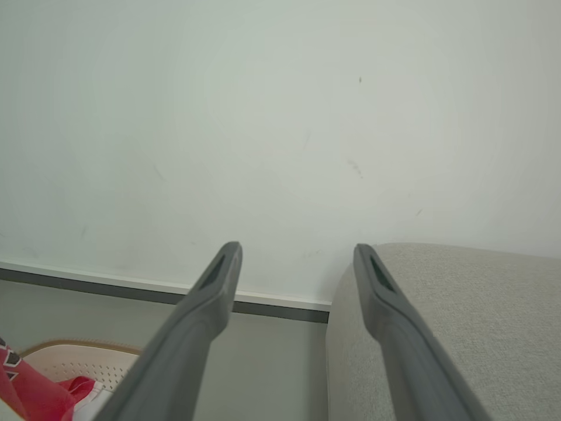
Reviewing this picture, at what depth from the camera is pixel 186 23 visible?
535 mm

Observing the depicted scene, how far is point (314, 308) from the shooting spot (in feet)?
2.390

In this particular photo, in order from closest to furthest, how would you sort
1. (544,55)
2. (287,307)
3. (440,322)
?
(440,322) < (544,55) < (287,307)

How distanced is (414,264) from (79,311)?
2.658 ft

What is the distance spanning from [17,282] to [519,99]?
4.274 ft

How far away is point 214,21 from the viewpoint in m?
0.528

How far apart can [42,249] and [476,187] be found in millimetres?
1075

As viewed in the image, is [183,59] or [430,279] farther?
[183,59]

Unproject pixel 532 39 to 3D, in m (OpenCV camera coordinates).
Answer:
(0.436, -0.300, 0.463)

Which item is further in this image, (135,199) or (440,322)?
(135,199)

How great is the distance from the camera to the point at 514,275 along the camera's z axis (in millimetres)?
368

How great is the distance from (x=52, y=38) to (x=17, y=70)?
4.33 inches

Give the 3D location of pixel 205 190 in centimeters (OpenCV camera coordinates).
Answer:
(-16.7, -4.4, 65.2)

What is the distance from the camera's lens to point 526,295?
12.83 inches

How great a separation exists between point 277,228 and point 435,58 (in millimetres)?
453

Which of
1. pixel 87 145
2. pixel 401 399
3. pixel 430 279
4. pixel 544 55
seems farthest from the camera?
pixel 87 145

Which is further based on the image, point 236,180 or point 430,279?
point 236,180

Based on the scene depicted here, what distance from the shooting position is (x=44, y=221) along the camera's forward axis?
73.6 centimetres

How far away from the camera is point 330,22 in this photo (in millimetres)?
506

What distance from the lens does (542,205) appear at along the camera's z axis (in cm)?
56.1

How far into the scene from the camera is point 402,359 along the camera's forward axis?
6.1 cm

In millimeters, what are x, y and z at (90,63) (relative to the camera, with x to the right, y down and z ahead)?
(-367, -283, 580)

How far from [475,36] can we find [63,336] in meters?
1.052
